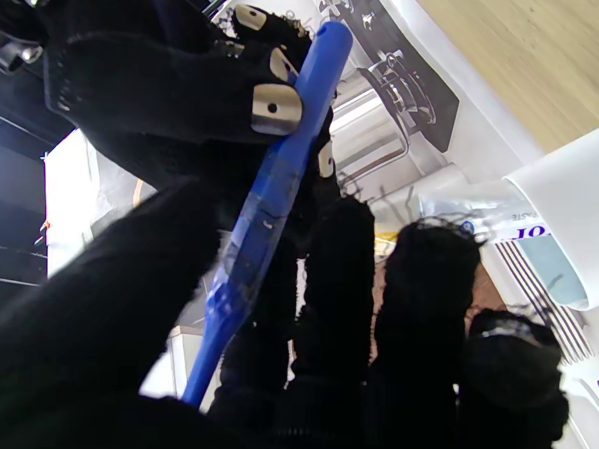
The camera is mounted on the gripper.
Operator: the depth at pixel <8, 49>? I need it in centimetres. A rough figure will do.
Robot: around 14 centimetres
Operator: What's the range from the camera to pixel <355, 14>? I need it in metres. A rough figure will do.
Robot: around 0.75 metres
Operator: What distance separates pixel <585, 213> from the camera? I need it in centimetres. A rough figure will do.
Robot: around 18 centimetres
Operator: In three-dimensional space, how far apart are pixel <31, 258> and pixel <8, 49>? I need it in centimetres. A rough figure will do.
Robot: around 322 centimetres
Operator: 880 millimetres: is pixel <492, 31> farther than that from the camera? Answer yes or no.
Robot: no
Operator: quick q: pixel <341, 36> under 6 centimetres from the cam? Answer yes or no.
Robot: no
